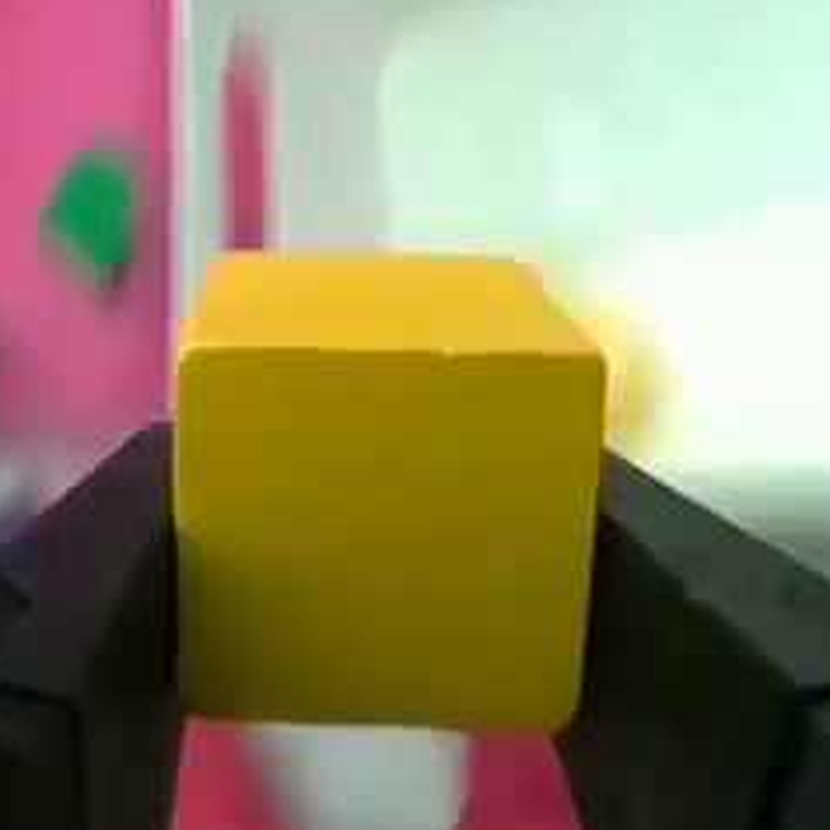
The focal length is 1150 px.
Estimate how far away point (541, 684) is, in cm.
8.3
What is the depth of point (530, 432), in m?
0.079
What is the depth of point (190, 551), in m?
0.082
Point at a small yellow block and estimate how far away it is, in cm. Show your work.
Pixel: (386, 481)
Edge pixels: (172, 481), (595, 498)
Size in pixels = sqrt((595 - 172)^2 + (498 - 481)^2) = 423 px
Real size: about 3.0 cm
Distance from the camera = focal length * real size / size in pixels = 1150 * 3.0 / 423 = 8.2 cm
